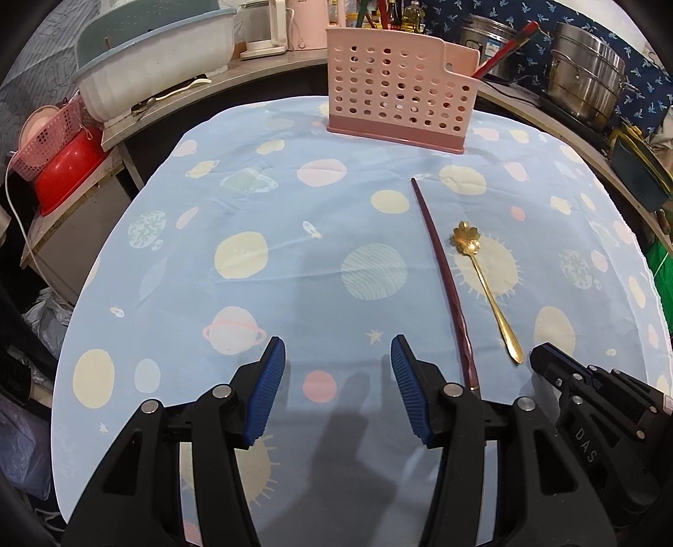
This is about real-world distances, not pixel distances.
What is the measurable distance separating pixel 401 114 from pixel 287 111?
180 millimetres

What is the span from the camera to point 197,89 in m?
0.36

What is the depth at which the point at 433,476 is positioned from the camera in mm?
105

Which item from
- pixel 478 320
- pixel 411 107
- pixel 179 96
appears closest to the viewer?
pixel 478 320

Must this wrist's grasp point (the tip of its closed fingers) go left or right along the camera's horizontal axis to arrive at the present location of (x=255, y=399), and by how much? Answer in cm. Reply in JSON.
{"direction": "left", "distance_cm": 2.7}

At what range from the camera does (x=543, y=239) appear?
200mm

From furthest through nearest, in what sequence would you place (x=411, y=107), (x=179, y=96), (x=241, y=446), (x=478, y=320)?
(x=179, y=96)
(x=411, y=107)
(x=478, y=320)
(x=241, y=446)

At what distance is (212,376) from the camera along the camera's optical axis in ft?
0.46

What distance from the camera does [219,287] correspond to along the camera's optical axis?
0.18 metres

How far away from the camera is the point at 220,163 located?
0.27m

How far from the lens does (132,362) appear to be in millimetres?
140

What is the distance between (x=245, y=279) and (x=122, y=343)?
121 millimetres

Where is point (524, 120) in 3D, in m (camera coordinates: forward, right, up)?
(0.440, 0.477, 0.386)

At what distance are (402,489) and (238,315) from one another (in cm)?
15.1

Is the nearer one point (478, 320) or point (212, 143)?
point (478, 320)

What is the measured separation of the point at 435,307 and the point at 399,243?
0.06 meters

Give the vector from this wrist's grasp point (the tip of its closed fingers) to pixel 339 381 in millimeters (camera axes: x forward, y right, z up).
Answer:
(11, 2, -28)

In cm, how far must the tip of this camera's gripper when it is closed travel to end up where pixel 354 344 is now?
2.8

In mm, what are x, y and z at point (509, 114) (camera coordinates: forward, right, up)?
(466, 448, 413)

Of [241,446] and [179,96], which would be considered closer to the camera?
[241,446]

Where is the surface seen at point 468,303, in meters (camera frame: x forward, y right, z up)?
(0.168, 0.094, -0.022)

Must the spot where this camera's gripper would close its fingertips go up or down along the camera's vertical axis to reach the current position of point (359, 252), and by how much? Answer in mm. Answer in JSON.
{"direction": "up", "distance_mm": 50}

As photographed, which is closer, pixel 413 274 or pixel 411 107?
pixel 413 274

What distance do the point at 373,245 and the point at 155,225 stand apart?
0.22 metres

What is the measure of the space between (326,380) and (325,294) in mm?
58

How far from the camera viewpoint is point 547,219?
0.21 m

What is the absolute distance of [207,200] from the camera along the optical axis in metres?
0.23
